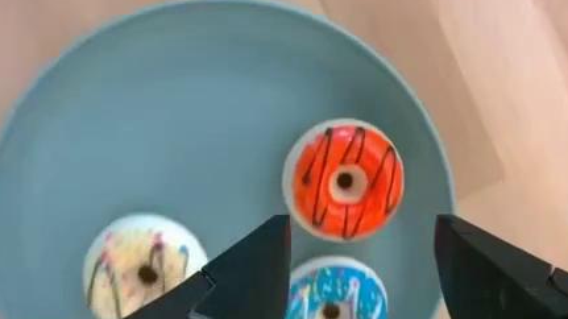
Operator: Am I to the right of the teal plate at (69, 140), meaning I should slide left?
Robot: yes
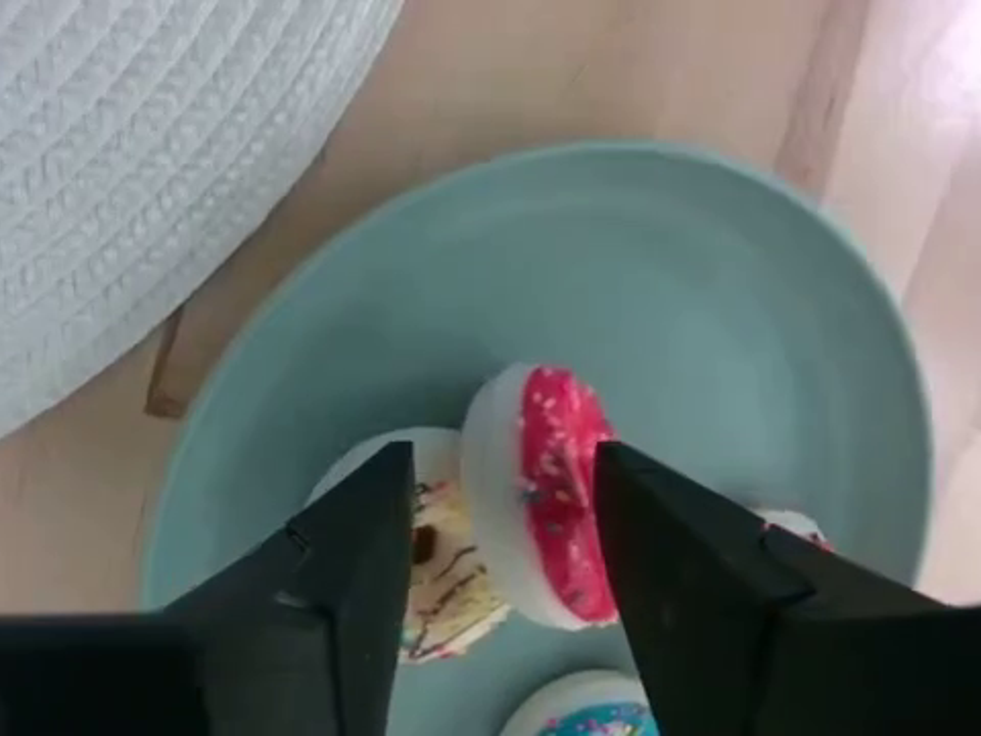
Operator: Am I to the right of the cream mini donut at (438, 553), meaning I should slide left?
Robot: yes
